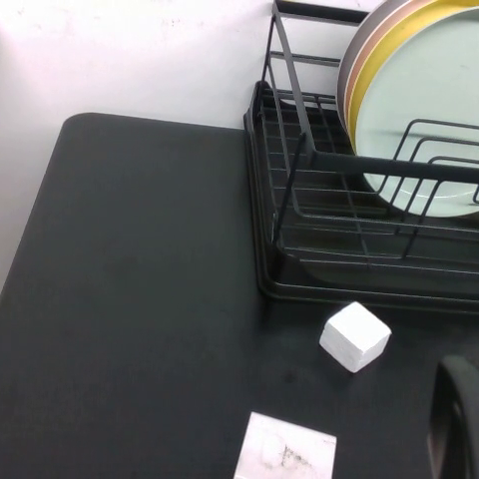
Assuming the rack @ (333,243) stays put, should the white cube @ (355,336) be carried down or up in the picture to reach it? Up.
width of the white cube @ (355,336) less than 20 millimeters? No.
hey, quick one: which side does the rack @ (333,243) need to scoot toward to be centred horizontally in the picture? Left.
Please say which way the white cube @ (355,336) must be moved horizontally for it to be centred in this photo. Left.
